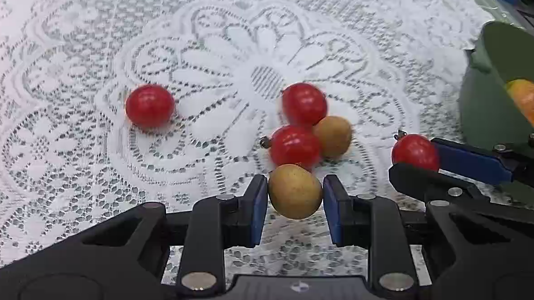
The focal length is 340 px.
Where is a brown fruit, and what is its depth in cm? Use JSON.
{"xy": [296, 191], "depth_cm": 14.1}
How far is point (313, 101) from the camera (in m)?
0.23
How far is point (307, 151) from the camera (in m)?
0.20
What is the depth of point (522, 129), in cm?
19.0
